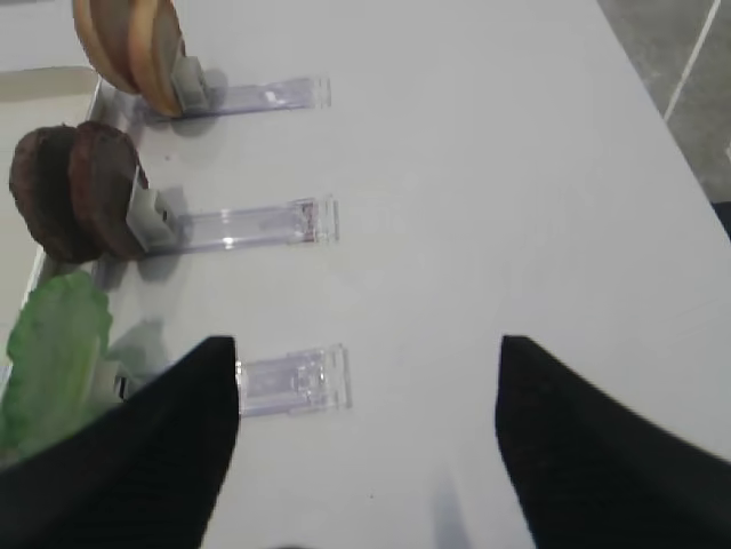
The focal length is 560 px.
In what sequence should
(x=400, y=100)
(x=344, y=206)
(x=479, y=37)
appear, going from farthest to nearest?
1. (x=479, y=37)
2. (x=400, y=100)
3. (x=344, y=206)

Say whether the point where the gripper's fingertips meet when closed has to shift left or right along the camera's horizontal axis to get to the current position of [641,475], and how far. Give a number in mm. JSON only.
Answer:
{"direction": "right", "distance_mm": 33}

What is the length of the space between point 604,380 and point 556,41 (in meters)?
0.333

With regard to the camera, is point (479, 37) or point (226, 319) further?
point (479, 37)

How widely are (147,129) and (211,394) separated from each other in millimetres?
441

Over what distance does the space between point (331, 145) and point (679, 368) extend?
0.297 metres

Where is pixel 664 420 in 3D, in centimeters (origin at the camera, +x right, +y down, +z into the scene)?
(16.7, 9.2, 31.8)

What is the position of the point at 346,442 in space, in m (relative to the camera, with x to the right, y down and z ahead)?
(-0.013, 0.107, 0.323)

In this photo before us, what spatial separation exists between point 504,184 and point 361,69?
0.610 feet

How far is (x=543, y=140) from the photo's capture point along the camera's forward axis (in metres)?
0.451

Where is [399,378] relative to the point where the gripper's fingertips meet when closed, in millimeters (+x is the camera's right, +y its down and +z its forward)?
(19, 50, 221)

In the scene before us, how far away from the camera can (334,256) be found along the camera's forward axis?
0.399m

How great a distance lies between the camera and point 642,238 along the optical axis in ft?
1.280

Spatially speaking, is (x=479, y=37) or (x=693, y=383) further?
(x=479, y=37)

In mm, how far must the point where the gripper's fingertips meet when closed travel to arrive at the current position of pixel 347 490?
212

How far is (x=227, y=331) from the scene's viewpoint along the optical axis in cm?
37.0

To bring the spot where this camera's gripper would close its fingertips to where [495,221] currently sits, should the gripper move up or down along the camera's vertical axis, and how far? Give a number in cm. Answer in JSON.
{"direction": "up", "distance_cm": 5.1}

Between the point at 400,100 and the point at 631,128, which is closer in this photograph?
the point at 631,128

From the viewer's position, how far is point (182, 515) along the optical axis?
90 mm

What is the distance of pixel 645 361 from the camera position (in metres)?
0.339

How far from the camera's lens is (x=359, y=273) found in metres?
0.389

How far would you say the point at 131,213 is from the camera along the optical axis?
0.376m

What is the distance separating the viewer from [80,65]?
507 millimetres

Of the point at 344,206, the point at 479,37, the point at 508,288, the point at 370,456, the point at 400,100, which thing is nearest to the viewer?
the point at 370,456

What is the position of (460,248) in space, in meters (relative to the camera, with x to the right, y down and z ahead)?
(0.066, -0.006, 0.396)

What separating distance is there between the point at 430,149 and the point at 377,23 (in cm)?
18.2

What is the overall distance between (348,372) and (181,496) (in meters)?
0.261
